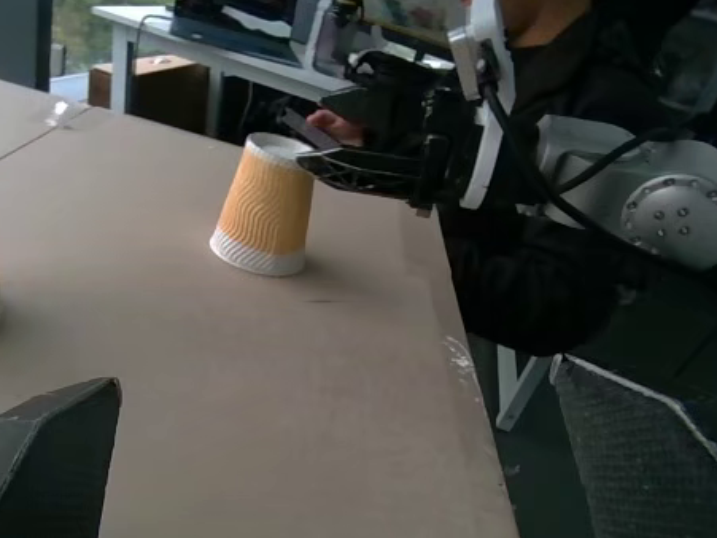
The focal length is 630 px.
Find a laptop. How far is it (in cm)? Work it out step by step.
Position in the image: (236, 13)
Opposite edges: (174, 20), (293, 20)
Size in the image = 293 - 174 = 119 px
Real size ≈ 26.7 cm
Depth = focal length · real size / size in the image = 630 · 26.7 / 119 = 141.4 cm
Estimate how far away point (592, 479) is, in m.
0.090
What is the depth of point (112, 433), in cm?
9.9
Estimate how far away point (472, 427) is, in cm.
36.2
